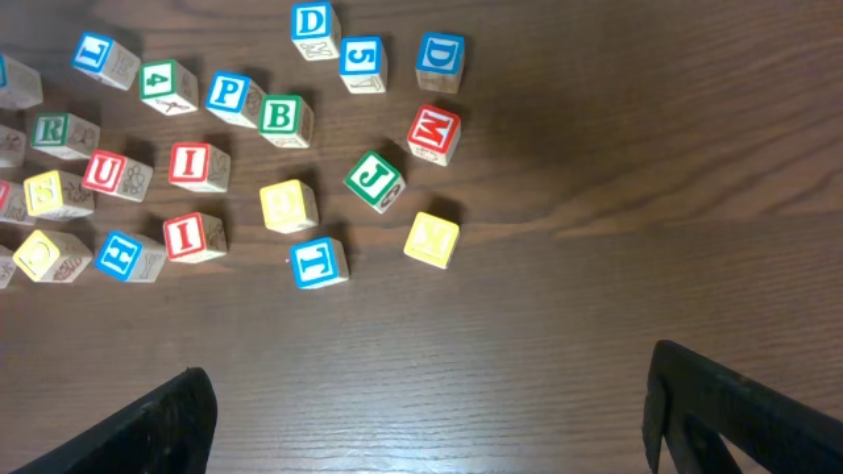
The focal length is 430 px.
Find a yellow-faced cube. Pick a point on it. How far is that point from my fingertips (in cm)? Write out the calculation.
Where the fingertips would meet: pixel (416, 392), depth ≈ 9.5 cm
Yellow-faced cube: pixel (435, 232), depth ≈ 28.8 cm
Forward = object depth − fingertip depth = 28.8 − 9.5 = 19.3 cm
Right of the fingertips ≈ 1.2 cm
Down from the fingertips ≈ -3.7 cm
Straight-line distance = √(forward² + right² + down²) = √(19.3² + 1.2² + (-3.7)²) = 19.7 cm
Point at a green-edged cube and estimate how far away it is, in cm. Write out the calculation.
Pixel: (285, 129)
Edges: (261, 119), (313, 122)
Apparent span = √((313 − 261)² + (122 − 119)²) = 52 px
Physical span ≈ 3.8 cm
Depth = focal length × physical span / apparent span = 430 × 3.8 / 52 = 31.4 cm
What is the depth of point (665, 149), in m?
0.308
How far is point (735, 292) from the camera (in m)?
0.290
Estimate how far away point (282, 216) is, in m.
0.302
